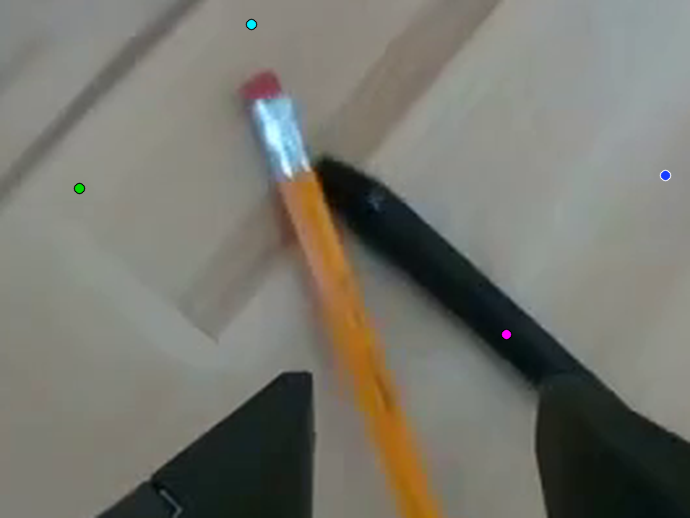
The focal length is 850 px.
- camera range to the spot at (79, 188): 149 mm
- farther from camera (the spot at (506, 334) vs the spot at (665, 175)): the spot at (665, 175)
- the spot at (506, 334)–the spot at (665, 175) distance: 61 mm
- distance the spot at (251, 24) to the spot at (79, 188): 46 mm
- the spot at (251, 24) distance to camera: 162 mm
